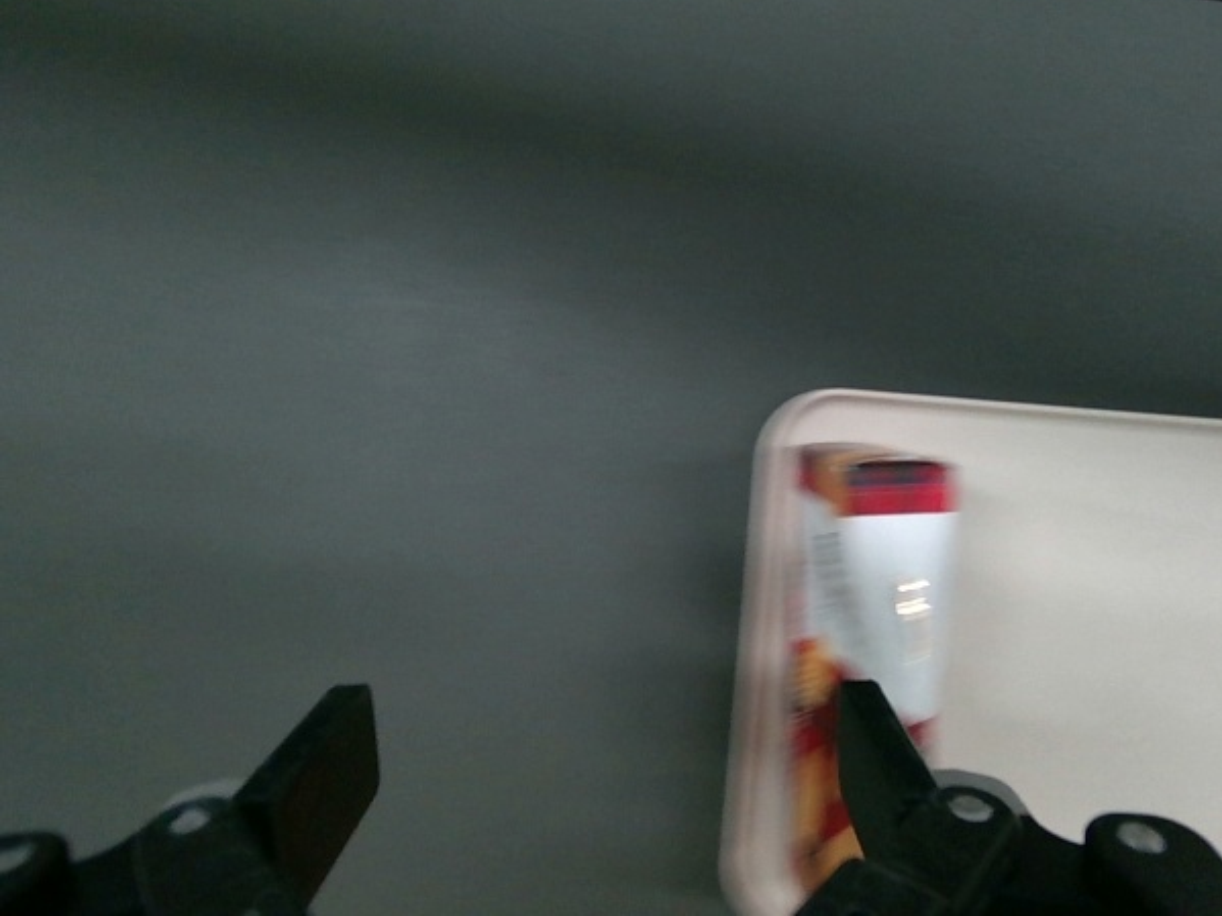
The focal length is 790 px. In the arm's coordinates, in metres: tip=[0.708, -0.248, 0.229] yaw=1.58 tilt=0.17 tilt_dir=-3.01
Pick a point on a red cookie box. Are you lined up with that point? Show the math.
Red cookie box: at (878, 590)
Spot straight below the gripper: (640, 546)
Gap right in the image ≈ 0.091 m
Gap up in the image ≈ -0.006 m
Image right, in the arm's axes = (cos(yaw), sin(yaw)) = (cos(1.58), sin(1.58)) = (-0.009, 1.000)
Image up, in the arm's axes = (-sin(yaw), cos(yaw)) = (-1.000, -0.009)
Move = gap right × image right + gap up × image up = 0.091 × (-0.009, 1.000) + (-0.006) × (-1.000, -0.009) = (0.005, 0.091) m
New position = tip + move = (0.708, -0.248) + (0.005, 0.091) = (0.713, -0.157) m
Distance to move = √(0.005² + 0.091²) = 0.091 m
Lined up (within 0.02 m)? 0.091 ≥ 0.02, so no
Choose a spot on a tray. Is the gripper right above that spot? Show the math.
Tray: at (1102, 611)
Spot straight below the gripper: (640, 546)
Gap right in the image ≈ 0.220 m
Gap up in the image ≈ -0.034 m
Image right, in the arm's axes = (cos(yaw), sin(yaw)) = (cos(1.58), sin(1.58)) = (-0.009, 1.000)
Image up, in the arm's axes = (-sin(yaw), cos(yaw)) = (-1.000, -0.009)
Move = gap right × image right + gap up × image up = 0.220 × (-0.009, 1.000) + (-0.034) × (-1.000, -0.009) = (0.032, 0.220) m
New position = tip + move = (0.708, -0.248) + (0.032, 0.220) = (0.740, -0.028) m
Distance to move = √(0.032² + 0.220²) = 0.222 m
Lined up (within 0.02 m)? 0.222 ≥ 0.02, so no
